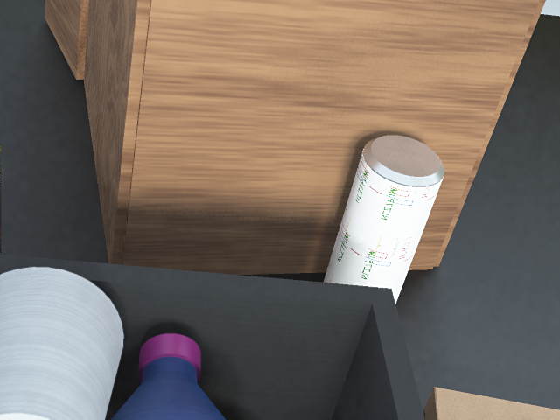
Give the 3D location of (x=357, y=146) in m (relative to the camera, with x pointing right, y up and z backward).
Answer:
(0.051, 0.042, -0.572)

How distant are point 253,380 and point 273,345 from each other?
29 millimetres

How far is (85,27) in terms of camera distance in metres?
0.752

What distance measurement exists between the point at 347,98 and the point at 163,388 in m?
0.239

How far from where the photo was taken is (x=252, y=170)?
563mm

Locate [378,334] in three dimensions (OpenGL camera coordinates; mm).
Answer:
(49, -62, -427)

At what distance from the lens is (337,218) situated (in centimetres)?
60.9

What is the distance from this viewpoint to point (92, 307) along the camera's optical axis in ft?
1.262

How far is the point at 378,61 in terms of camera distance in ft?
1.748

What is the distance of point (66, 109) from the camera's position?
29.32 inches

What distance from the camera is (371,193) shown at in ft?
1.742

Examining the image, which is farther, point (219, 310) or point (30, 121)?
point (30, 121)

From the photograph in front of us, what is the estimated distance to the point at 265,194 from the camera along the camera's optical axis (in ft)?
1.900

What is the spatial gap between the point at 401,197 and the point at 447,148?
0.288 ft

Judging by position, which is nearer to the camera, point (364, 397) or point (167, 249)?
point (364, 397)

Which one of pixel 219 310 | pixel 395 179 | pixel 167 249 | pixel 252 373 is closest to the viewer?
pixel 219 310

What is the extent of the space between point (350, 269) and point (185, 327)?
0.157m

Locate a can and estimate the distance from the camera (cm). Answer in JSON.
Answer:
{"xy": [385, 213], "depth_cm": 53.2}
